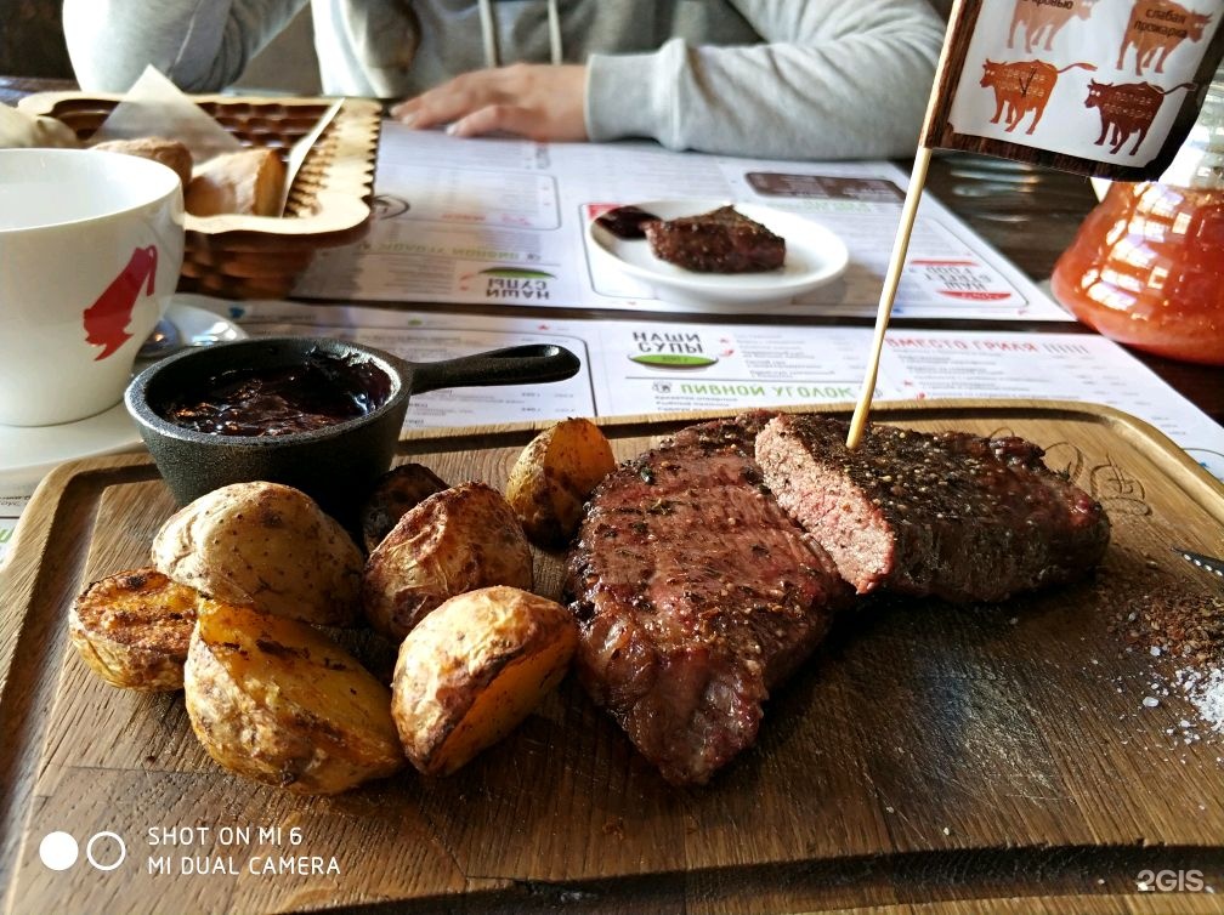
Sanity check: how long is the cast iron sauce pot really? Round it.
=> About 14cm
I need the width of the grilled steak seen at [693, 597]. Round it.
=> About 8cm
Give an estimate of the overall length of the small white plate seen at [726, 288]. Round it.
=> About 13cm
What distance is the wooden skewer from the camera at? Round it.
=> About 41cm
